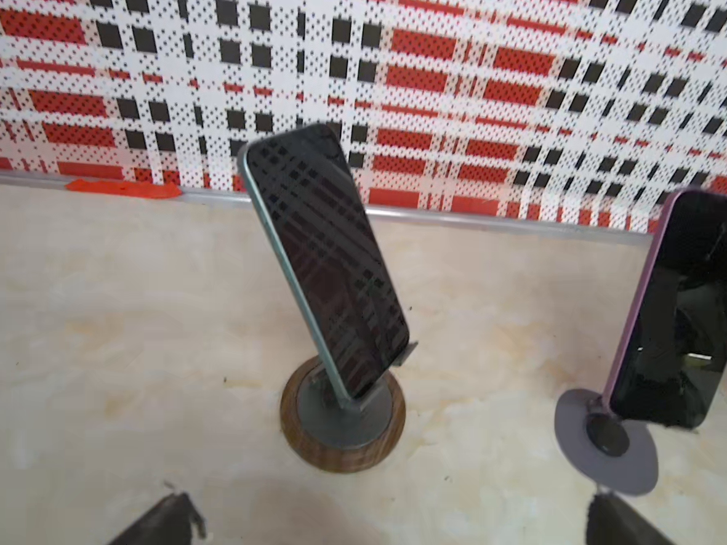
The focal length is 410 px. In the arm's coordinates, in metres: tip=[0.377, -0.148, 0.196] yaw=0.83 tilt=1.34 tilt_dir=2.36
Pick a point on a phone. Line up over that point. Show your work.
Phone: pixel (714, 236)
Where the gripper would land: below the image
Gap right in the image: about 0.206 m
Gap up in the image: about 0.169 m
Image right, in the arm's axes = (cos(yaw), sin(yaw)) = (cos(0.83), sin(0.83)) = (0.675, 0.738)
Image up, in the arm's axes = (-sin(yaw), cos(yaw)) = (-0.738, 0.675)
Move = gap right * image right + gap up * image up = 0.206 * (0.675, 0.738) + 0.169 * (-0.738, 0.675) = (0.014, 0.266) m
New position = tip + move = (0.377, -0.148) + (0.014, 0.266) = (0.391, 0.118) m
Length of the move = sqrt(0.014^2 + 0.266^2) = 0.266 m
Lined up before moving (within 0.02 m)? 0.266 >= 0.02, so no
